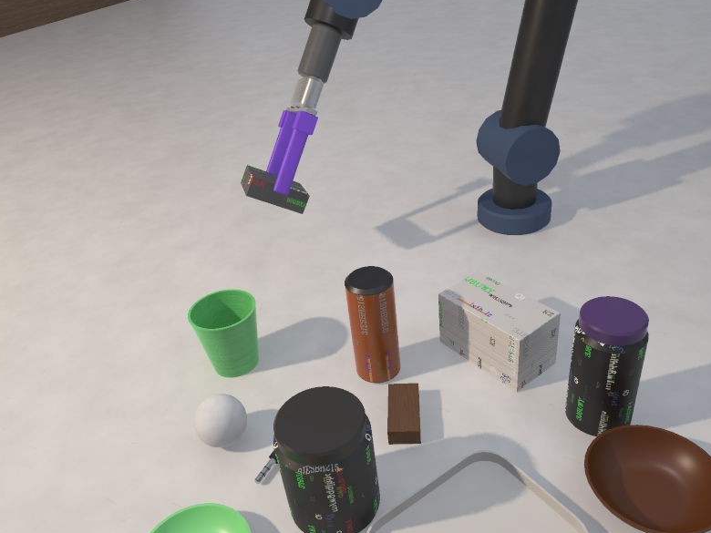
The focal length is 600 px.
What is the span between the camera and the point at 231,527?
54.8 centimetres

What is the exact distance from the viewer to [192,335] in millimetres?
813

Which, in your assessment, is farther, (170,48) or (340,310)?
(170,48)

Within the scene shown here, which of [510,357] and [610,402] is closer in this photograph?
[610,402]

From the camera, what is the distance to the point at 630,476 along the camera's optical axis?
55.8cm

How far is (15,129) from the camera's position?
1696mm

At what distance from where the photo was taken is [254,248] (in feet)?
3.264

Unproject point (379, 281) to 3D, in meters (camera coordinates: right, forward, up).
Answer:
(0.026, 0.637, -0.016)

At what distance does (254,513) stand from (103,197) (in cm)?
87.3

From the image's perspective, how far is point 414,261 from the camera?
2.985 ft

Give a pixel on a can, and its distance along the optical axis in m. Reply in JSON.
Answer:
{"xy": [373, 323], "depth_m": 0.647}

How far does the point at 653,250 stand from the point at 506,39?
1326 mm

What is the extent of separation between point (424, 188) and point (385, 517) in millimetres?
695

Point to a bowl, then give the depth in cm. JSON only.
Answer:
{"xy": [655, 480], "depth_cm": 55.1}

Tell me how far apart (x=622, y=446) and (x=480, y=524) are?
15.9cm

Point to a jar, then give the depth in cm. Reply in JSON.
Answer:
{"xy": [327, 462], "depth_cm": 48.1}

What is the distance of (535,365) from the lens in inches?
26.29

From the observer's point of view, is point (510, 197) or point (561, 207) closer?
point (510, 197)

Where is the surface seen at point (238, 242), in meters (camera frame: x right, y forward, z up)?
(-0.198, 1.016, 0.040)

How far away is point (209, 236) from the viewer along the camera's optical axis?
104.6cm

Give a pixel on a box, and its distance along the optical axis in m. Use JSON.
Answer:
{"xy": [499, 329], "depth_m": 0.644}
